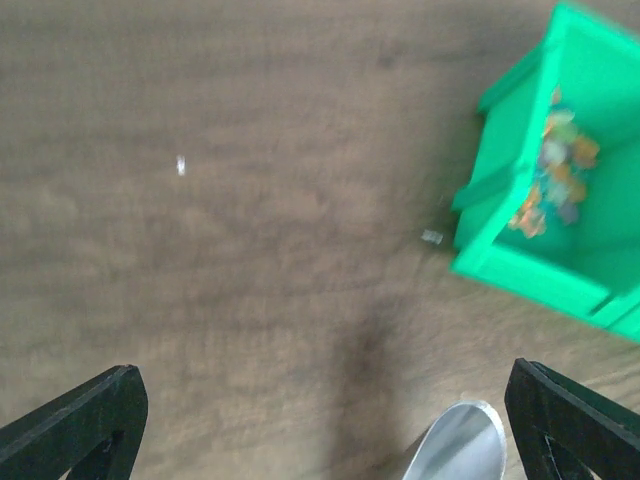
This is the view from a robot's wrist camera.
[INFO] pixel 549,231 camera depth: 30.8 centimetres
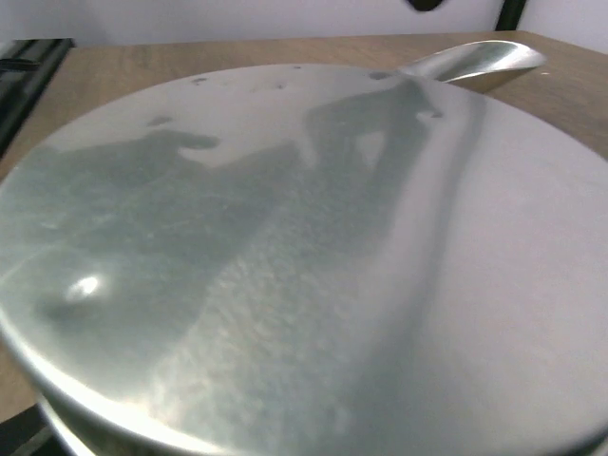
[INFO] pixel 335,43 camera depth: 51.7 centimetres
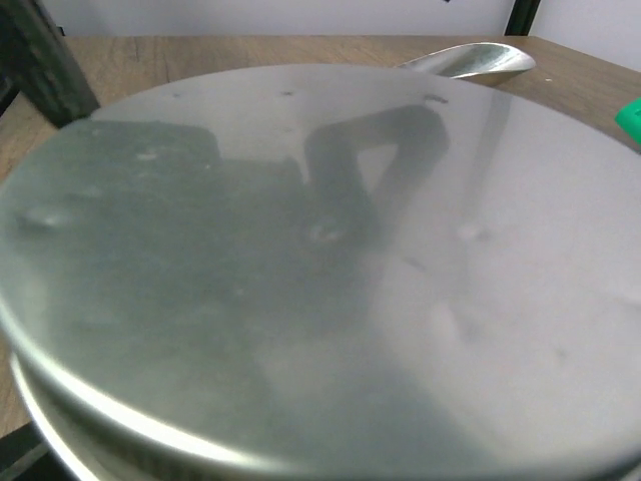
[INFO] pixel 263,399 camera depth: 2.9 centimetres
